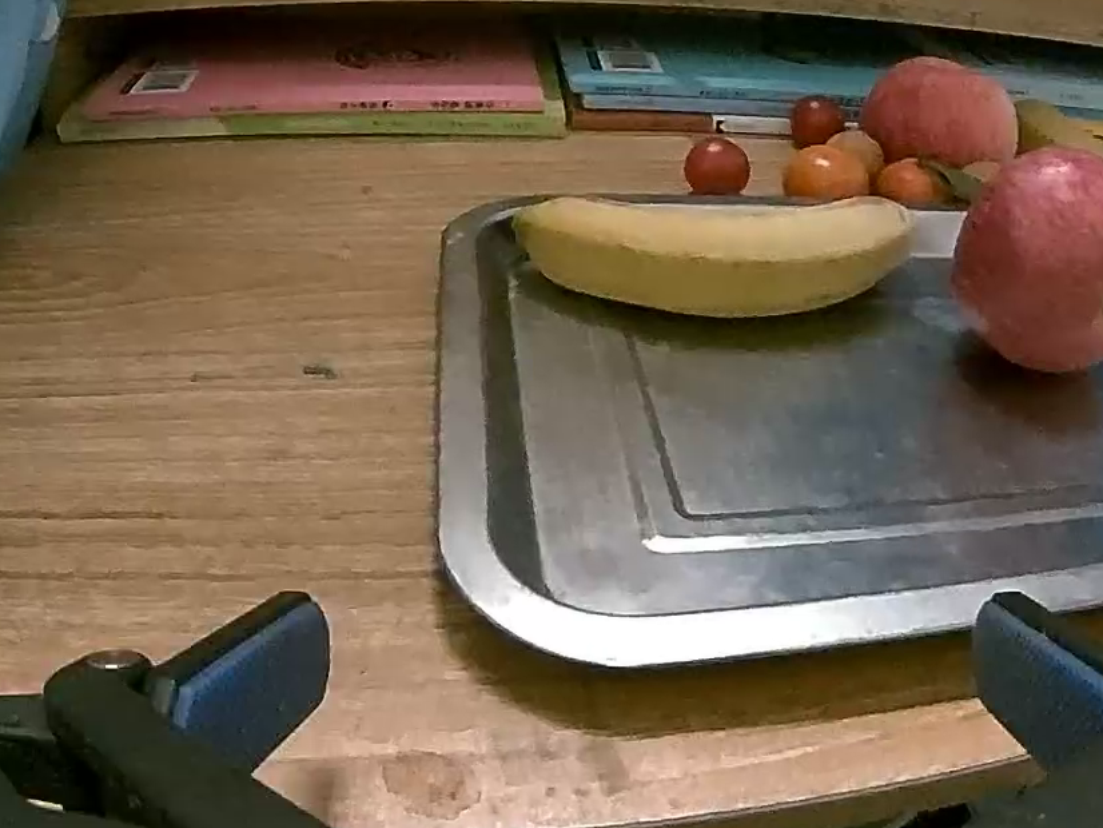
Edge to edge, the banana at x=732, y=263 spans 0.034 m.
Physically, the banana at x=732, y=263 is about 0.117 m in length.
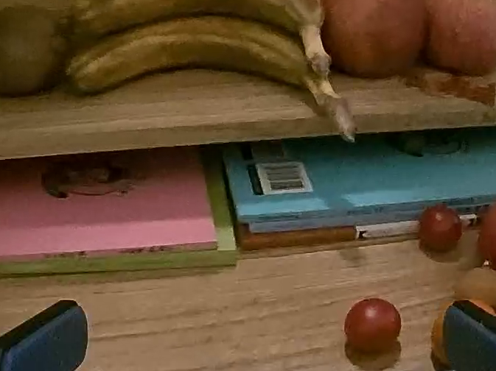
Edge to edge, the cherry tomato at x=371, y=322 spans 0.025 m.
